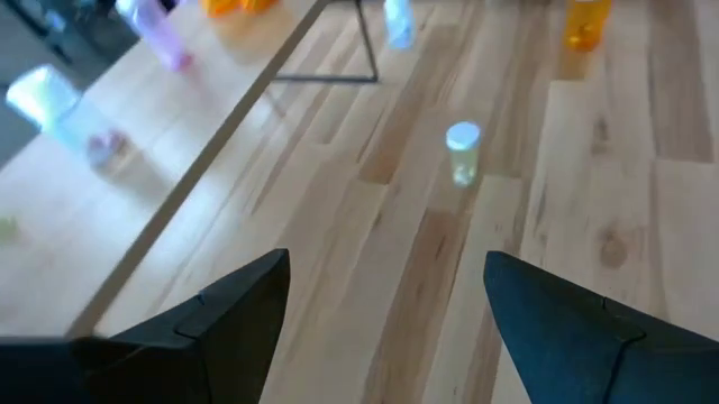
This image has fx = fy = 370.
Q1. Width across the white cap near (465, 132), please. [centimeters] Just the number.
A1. 2.8

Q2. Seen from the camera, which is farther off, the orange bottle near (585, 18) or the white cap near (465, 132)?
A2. orange bottle

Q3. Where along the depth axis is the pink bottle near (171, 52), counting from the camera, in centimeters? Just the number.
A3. 31.4

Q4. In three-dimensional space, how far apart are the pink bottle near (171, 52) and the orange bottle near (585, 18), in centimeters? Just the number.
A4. 42.3

